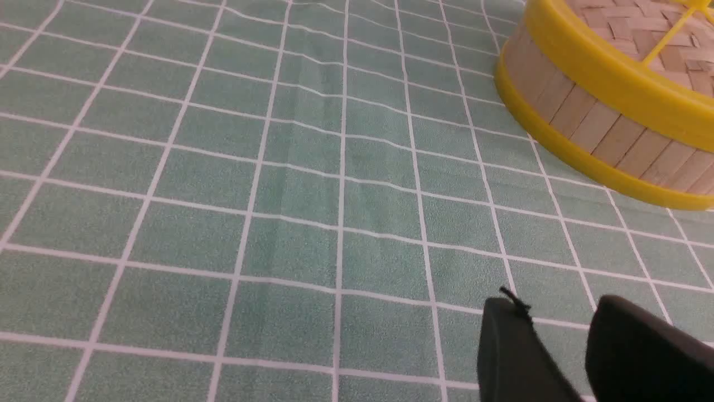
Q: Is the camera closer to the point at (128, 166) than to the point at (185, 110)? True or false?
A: true
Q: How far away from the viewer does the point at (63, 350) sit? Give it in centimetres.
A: 18.4
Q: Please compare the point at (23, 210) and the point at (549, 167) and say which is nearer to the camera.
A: point at (23, 210)
